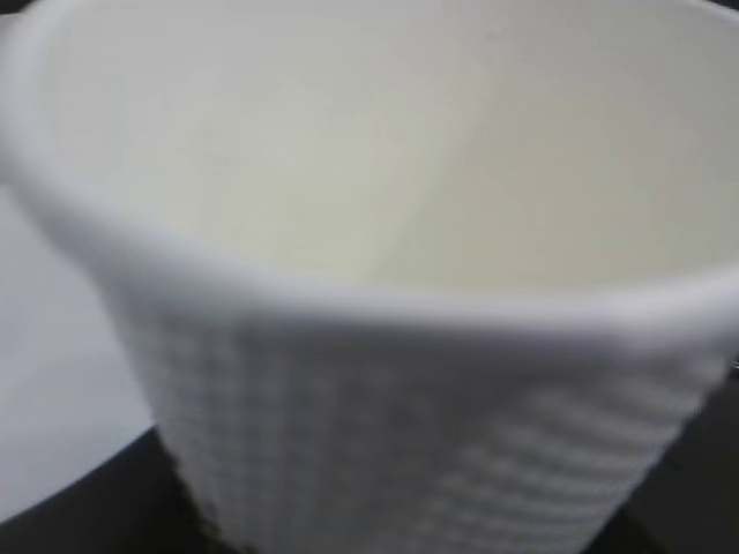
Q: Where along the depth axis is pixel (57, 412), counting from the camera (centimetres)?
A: 41.0
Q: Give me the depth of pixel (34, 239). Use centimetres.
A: 61.0
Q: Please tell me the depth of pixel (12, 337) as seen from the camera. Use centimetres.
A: 47.7
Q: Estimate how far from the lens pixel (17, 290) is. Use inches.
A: 21.0
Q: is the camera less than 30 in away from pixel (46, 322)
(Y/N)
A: Y.
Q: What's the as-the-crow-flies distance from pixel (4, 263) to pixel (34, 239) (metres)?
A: 0.048
